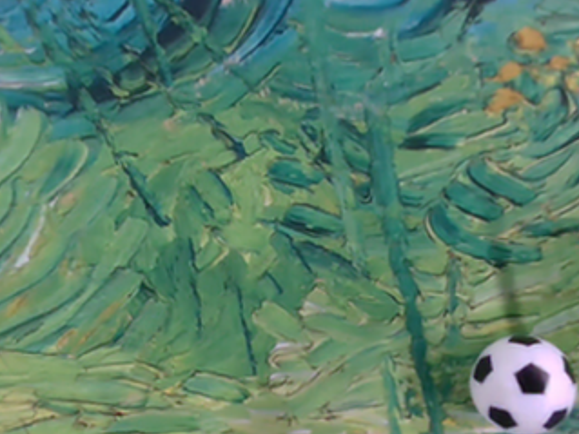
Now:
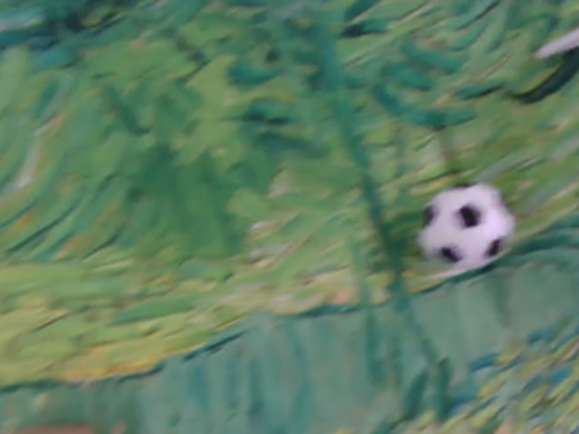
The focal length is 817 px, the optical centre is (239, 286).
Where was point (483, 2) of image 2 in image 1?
[568, 131]
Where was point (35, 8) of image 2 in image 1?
[57, 68]
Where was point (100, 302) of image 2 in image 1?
[93, 407]
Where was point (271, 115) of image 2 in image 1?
[311, 223]
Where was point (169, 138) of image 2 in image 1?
[193, 234]
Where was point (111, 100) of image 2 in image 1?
[131, 183]
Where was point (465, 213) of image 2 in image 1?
[527, 375]
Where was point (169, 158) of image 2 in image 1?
[190, 257]
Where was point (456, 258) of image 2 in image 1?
[512, 423]
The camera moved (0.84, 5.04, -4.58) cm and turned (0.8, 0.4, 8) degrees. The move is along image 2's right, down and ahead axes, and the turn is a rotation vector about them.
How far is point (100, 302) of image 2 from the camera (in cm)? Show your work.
Same point in image 1: (93, 407)
Lens distortion: small
Without the rotation = (93, 407) rotated by (-0.8, -0.4, -8) degrees = (106, 438)
Parallax in y = 438 - 302 = 136 px
Pixels from centre = 438 - 286 = 152 px
Depth = (focal length × move down - pixels from centre × move ahead) / parallax = (817 × 5.04 - 152 × (-4.58)) / 136 = (4117.68 - (-696.16)) / 136 = 4813.84 / 136 = 35.4 cm
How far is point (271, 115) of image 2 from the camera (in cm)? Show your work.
Same point in image 1: (311, 223)
Lens distortion: small
Without the rotation = (311, 223) rotated by (-0.8, -0.4, -8) degrees = (297, 225)
Parallax in y = 225 - 115 = 110 px
Pixels from centre = 225 - 286 = -61 px
Depth = (focal length × move down - pixels from centre × move ahead) / parallax = (817 × 5.04 - (-61) × (-4.58)) / 110 = (4117.68 - 279.38) / 110 = 3838.3 / 110 = 34.9 cm
